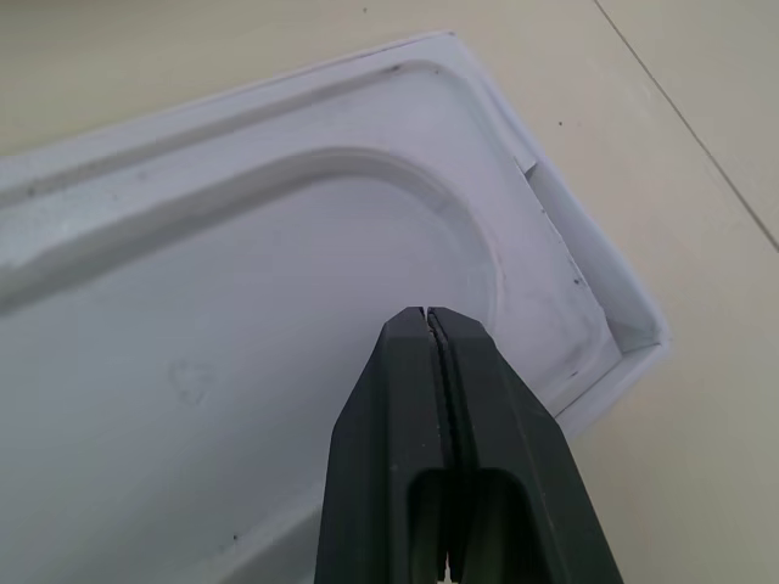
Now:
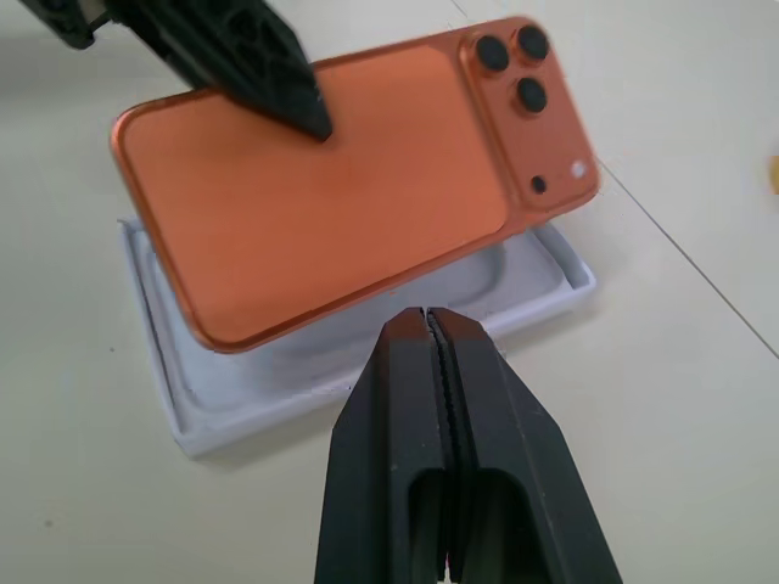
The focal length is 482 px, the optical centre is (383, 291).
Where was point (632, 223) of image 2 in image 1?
[686, 179]
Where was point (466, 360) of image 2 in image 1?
on the gripper
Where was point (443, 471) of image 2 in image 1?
on the gripper
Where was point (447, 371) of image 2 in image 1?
on the gripper
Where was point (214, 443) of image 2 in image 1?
out of view
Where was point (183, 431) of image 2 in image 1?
out of view
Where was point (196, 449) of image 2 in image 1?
out of view
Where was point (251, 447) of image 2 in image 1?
out of view
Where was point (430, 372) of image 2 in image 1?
on the gripper
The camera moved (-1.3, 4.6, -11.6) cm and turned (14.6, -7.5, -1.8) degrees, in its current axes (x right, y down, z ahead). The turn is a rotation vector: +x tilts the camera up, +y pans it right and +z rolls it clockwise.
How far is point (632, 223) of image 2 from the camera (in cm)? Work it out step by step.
Match in image 1: (686, 179)
Lens distortion: small
Corrected for the turn = (686, 179) rotated by (-14.6, 7.5, 1.8) degrees = (775, 310)
Parallax in x = 775 - 632 = 143 px
Pixels from centre = 775 - 383 = 392 px
Depth = (focal length × move right - pixels from centre × move ahead) / parallax = (482 × (-1.3) - 392 × (-11.6)) / 143 = (-626.6 - (-4547.2)) / 143 = 3920.6 / 143 = 27.4 cm
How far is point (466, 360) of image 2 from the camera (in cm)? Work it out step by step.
Match in image 1: it moves with the camera, so can't triangulate
Depth by eye ≈ 7.3 cm
